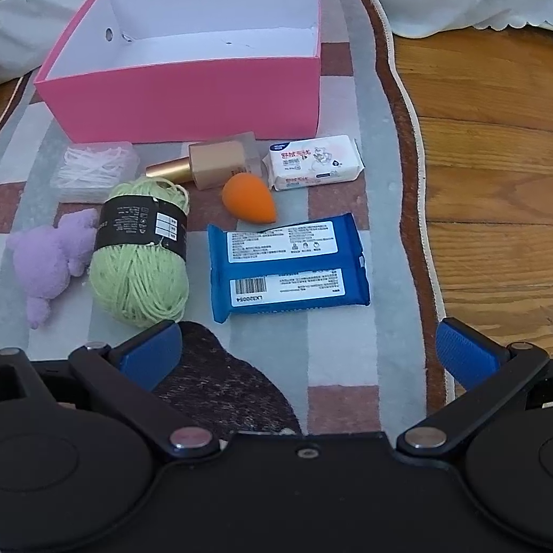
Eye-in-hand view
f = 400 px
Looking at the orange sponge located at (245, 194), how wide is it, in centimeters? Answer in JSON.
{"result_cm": 4.0}
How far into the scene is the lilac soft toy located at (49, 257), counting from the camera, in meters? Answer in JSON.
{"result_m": 0.303}
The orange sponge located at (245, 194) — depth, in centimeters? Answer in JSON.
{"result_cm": 33.9}
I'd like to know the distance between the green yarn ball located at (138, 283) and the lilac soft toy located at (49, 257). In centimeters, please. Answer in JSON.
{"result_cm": 12.0}
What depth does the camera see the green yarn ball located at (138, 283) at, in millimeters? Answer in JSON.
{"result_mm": 264}
